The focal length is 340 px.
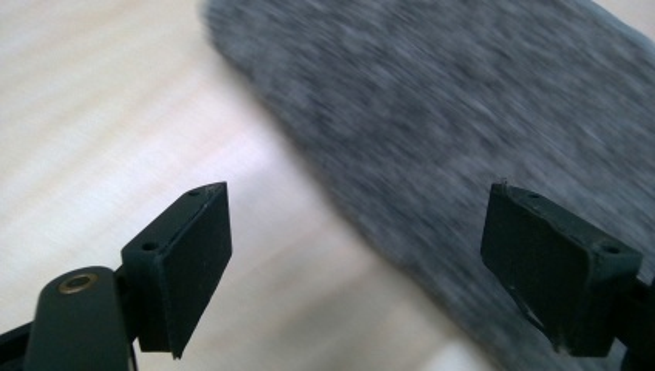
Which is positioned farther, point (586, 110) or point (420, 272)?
point (586, 110)

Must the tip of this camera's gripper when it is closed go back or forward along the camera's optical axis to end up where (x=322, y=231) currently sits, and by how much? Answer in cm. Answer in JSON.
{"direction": "forward", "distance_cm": 2.0}

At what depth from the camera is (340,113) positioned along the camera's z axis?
5.75 inches

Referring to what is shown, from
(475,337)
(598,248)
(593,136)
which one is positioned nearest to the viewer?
(598,248)

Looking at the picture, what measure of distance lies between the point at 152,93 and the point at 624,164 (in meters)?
0.208

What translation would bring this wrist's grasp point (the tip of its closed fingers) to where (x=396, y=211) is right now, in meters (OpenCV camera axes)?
(0.018, 0.003, 0.020)

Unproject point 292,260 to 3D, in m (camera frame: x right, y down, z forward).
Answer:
(-0.014, 0.029, 0.130)

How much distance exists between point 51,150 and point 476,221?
0.177m

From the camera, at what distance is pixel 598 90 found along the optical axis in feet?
0.495

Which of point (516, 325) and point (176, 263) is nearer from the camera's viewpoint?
point (176, 263)

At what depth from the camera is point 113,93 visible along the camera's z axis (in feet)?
0.497

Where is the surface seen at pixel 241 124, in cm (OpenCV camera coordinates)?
(-3.8, -2.7, 14.7)

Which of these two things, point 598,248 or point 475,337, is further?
point 475,337

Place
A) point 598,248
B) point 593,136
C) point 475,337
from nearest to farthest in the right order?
point 598,248 < point 475,337 < point 593,136

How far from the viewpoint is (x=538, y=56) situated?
0.156m

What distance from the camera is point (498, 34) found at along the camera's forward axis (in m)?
0.159

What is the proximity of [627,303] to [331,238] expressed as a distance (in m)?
0.089

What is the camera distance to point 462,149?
141 millimetres

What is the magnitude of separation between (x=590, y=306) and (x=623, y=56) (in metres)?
0.151

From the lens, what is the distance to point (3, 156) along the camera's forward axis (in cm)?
14.2

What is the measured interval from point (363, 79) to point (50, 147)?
140mm

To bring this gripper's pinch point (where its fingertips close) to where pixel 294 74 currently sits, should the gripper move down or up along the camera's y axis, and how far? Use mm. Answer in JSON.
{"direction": "up", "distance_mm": 58}

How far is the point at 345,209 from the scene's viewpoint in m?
0.136

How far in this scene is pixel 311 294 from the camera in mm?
126

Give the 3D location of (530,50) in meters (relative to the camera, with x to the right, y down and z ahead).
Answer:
(0.096, -0.064, 0.157)

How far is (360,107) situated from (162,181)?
0.089 m

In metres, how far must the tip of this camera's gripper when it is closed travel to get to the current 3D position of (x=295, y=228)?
0.031
